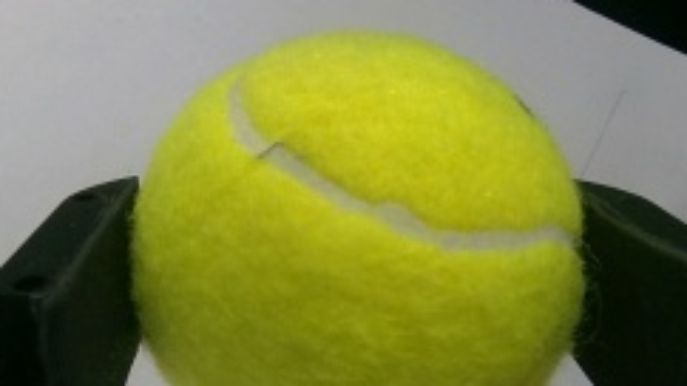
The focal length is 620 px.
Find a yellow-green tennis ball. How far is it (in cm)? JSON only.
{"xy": [356, 214], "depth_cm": 7.5}
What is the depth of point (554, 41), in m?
0.335
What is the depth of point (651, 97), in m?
0.320
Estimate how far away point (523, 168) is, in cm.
8.2
